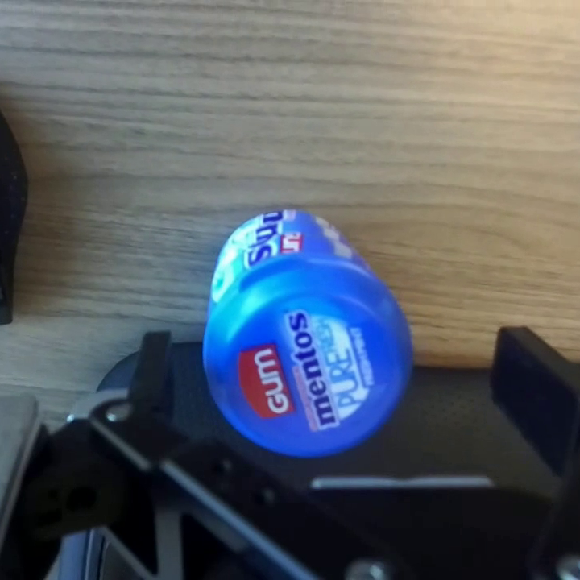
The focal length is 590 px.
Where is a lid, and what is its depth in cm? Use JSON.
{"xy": [308, 363], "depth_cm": 14.5}
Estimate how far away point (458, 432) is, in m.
0.241
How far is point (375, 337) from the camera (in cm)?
14.3
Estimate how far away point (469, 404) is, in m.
0.243
